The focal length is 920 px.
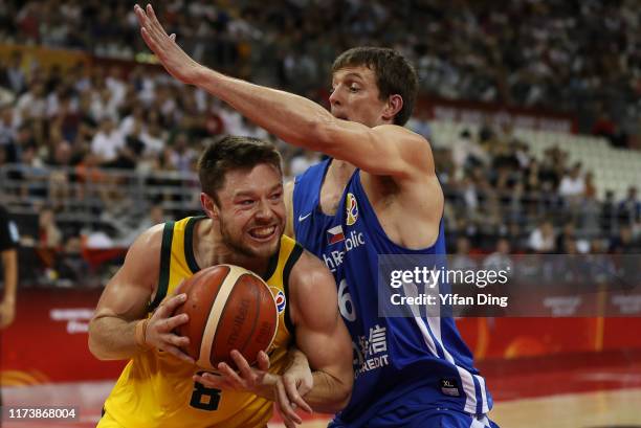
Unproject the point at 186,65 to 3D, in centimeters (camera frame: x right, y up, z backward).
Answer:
(-50, 56, -349)

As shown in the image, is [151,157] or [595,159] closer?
[151,157]

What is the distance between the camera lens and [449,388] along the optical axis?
12.4 feet

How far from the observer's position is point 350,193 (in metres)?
4.01

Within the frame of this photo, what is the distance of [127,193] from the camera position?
1115 centimetres

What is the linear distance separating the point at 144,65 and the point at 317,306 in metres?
11.6

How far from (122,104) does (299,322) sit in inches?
384

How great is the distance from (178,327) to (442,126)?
15.2m

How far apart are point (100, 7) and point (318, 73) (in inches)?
163

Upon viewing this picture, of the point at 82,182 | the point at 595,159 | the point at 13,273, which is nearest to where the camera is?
the point at 13,273

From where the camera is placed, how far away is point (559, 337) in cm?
952

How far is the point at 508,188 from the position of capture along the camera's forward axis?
15.7 m

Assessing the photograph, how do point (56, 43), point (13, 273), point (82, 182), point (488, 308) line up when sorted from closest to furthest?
point (488, 308) < point (13, 273) < point (82, 182) < point (56, 43)

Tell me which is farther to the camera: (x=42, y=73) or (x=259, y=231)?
(x=42, y=73)

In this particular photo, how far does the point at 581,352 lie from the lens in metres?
9.47

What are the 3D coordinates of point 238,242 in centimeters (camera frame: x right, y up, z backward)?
(-32, -11, -357)

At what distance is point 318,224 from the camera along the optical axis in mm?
4172

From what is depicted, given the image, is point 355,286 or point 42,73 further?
point 42,73

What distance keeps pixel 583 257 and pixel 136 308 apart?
19.5 ft

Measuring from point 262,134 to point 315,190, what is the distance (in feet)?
30.6

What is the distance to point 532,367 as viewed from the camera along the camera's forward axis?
34.8 ft

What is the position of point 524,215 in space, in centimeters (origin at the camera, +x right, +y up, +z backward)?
(335, -2, -1522)

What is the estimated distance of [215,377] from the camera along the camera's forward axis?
327 centimetres
